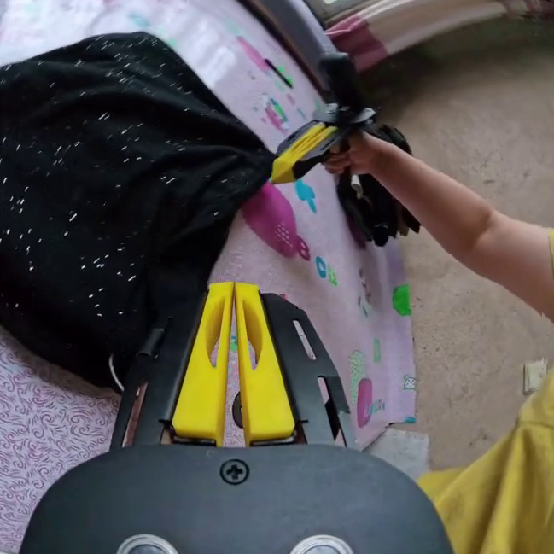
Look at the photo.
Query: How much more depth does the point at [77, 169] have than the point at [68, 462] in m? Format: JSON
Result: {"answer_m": 0.040}
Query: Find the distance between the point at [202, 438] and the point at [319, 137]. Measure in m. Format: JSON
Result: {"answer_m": 0.285}
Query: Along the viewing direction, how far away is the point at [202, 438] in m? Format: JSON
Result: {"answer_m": 0.057}
